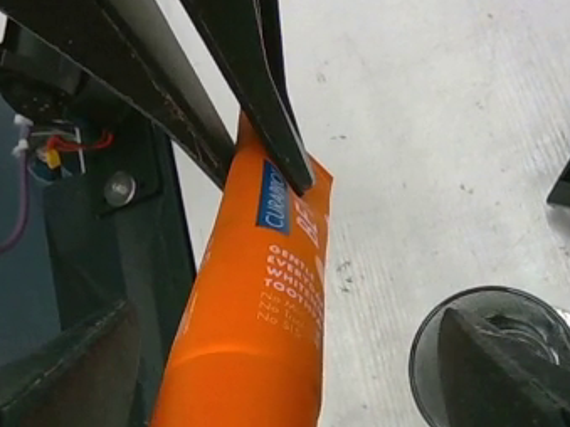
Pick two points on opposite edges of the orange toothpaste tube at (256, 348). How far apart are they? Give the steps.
Real size ≈ 2.6 cm
Edges: (181, 327), (320, 367)
Apparent size = sqrt((320 - 181)^2 + (367 - 327)^2) = 145 px
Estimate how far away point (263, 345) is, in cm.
11.4
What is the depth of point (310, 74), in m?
0.519
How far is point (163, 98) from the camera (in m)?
0.155
